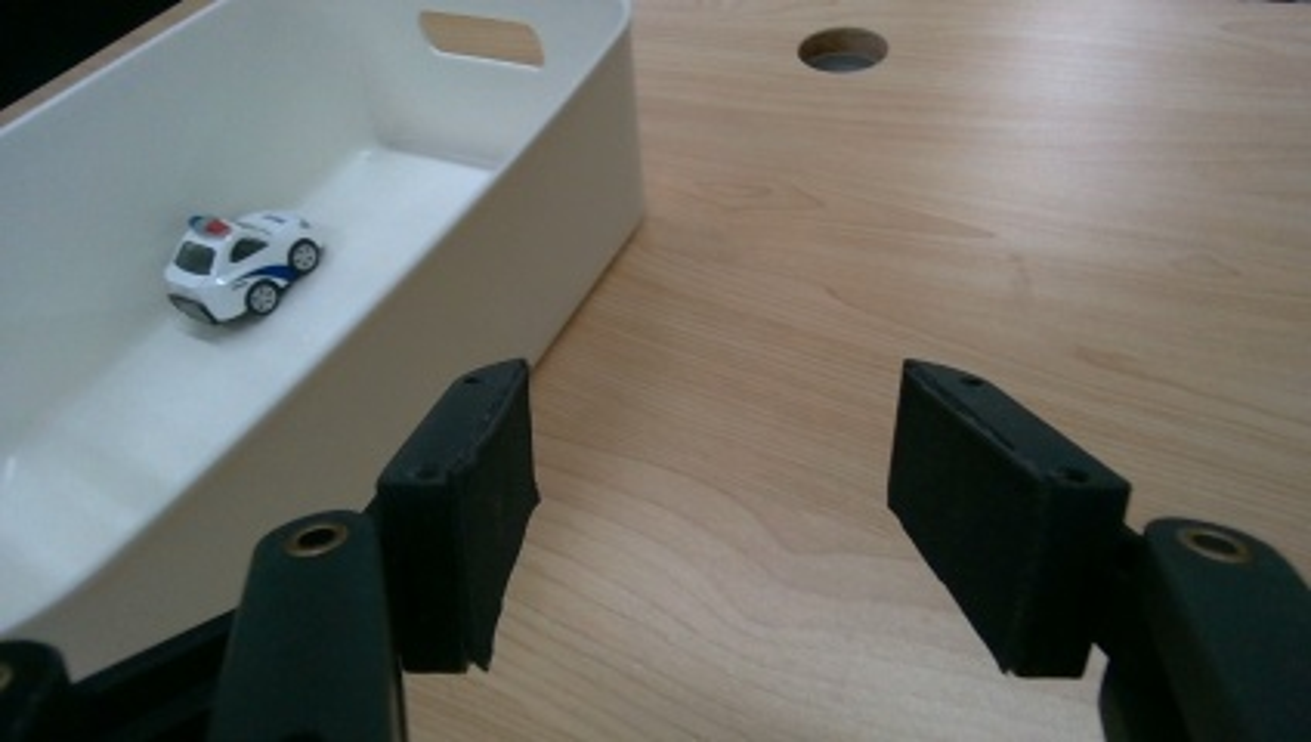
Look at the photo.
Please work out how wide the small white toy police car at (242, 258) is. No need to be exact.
0.04 metres
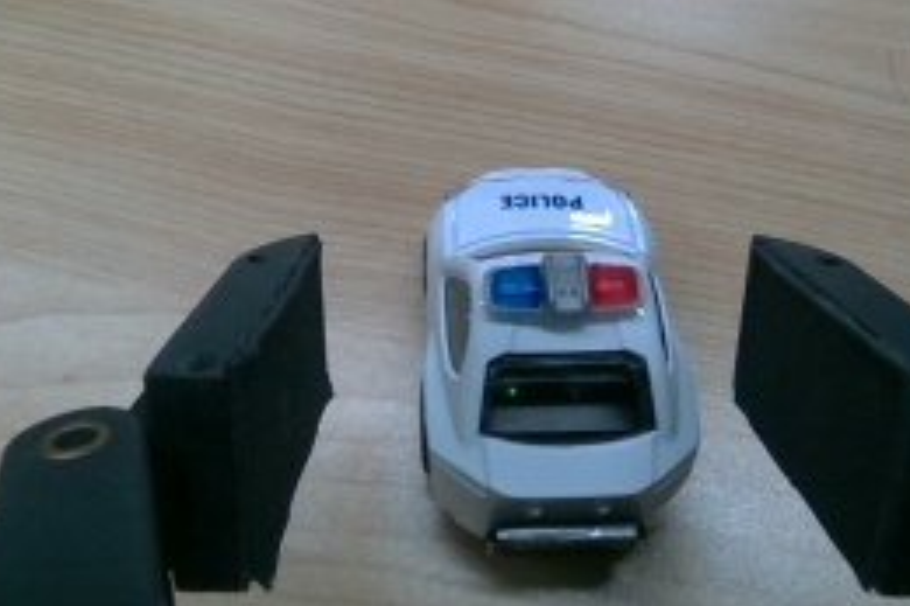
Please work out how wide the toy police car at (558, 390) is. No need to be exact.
0.04 metres
